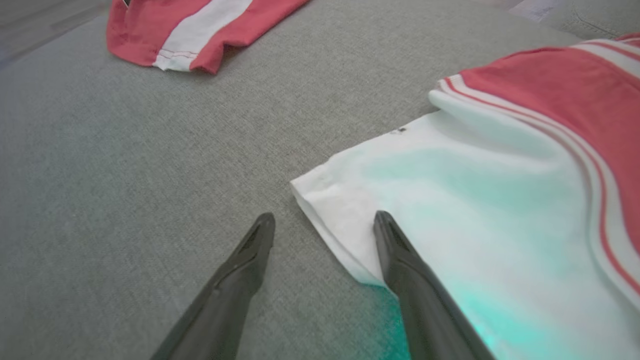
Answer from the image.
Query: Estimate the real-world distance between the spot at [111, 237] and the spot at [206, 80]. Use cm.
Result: Somewhere around 12.1 cm.
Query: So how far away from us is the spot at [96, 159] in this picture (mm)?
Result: Somewhere near 155 mm.
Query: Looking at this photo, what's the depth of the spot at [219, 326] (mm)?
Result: Depth: 64 mm.
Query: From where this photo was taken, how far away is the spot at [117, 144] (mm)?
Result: Approximately 158 mm.
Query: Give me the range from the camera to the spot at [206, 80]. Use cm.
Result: It's about 17.7 cm away.
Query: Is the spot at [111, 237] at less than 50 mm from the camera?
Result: Nope.
